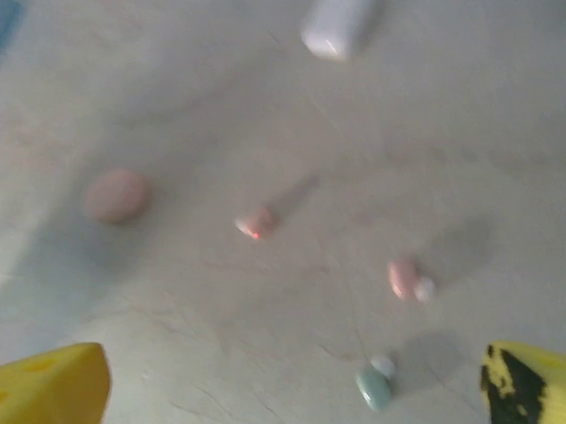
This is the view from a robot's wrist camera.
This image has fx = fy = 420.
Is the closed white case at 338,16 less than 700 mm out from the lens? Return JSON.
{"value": true}
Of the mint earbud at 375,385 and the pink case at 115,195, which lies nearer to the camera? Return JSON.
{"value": "mint earbud"}
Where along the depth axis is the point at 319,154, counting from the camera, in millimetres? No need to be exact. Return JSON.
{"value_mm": 290}
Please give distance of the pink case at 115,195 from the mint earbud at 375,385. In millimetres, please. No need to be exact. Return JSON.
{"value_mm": 254}
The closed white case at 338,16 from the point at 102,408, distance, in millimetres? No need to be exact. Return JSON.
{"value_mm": 278}
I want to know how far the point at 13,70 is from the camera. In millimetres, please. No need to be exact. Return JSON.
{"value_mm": 586}
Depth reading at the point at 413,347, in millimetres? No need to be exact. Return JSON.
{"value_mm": 224}
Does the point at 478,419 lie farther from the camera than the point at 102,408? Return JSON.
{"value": true}
